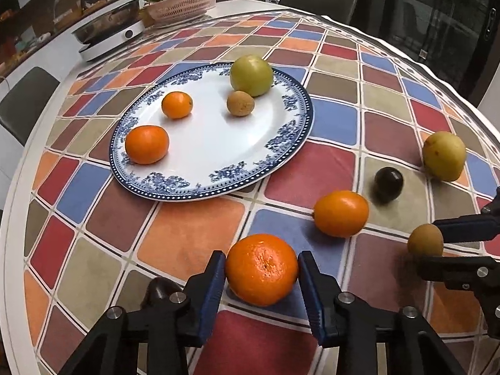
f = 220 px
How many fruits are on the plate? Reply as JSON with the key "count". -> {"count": 4}
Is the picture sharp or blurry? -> Mostly sharp
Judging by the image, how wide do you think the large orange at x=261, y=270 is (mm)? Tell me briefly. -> About 37 millimeters, judging by the image.
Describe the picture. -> Black grippers reach over a colourful tiled table with various fruits, some of them on a blue-patterned white plate, and one gripper is at an orange citrus fruit.
